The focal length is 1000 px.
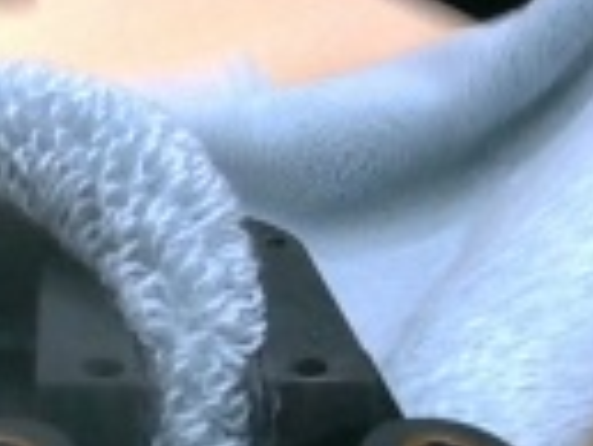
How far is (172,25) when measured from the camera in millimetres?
560

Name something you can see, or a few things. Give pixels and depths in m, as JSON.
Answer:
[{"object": "cloth", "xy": [108, 236], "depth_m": 0.089}]

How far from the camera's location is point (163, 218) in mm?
89

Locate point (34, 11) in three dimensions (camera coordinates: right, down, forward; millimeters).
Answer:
(-139, -113, 519)

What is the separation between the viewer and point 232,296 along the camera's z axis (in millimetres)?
88

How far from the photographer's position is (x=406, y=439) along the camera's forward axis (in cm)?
7.8

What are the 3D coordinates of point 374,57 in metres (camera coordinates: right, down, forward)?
(0.042, -0.096, 0.606)

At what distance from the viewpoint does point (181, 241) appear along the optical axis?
0.09 meters

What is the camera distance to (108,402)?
0.257ft

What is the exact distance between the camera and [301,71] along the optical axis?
0.56 meters

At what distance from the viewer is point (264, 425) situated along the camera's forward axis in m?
0.08
